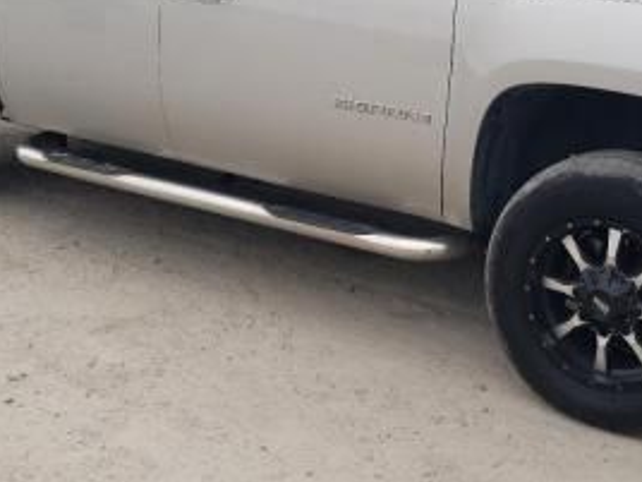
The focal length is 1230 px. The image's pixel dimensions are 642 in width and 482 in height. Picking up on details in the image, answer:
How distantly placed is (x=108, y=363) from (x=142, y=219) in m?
1.61

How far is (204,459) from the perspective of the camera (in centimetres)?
371

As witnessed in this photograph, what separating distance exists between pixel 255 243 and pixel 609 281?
2.24m

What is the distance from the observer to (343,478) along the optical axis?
3590 millimetres

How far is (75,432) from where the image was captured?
389 centimetres

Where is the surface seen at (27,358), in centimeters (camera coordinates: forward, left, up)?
(441, 100, -40)

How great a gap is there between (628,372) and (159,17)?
7.00 ft

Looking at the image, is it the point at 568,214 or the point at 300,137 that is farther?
the point at 300,137

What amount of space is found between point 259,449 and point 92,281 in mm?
1625

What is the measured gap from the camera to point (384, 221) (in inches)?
195

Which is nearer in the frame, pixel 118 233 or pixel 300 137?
pixel 300 137

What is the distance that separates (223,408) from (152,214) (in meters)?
2.10

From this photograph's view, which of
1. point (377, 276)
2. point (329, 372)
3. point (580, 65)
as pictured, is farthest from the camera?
point (377, 276)

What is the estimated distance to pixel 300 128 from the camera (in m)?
4.25

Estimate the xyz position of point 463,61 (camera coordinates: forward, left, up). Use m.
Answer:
(3.77, -0.44, 0.56)

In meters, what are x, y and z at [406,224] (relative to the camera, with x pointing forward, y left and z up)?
(5.01, -0.35, 0.07)

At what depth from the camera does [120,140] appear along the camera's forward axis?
4984 millimetres

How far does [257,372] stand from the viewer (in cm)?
427

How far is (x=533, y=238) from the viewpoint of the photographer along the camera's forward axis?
3702 millimetres

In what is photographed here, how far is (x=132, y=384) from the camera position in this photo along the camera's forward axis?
4.20 meters

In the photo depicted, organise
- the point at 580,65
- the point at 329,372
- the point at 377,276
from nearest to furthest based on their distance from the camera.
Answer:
the point at 580,65, the point at 329,372, the point at 377,276

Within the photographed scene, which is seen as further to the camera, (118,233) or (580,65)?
(118,233)

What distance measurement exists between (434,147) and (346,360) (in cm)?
88
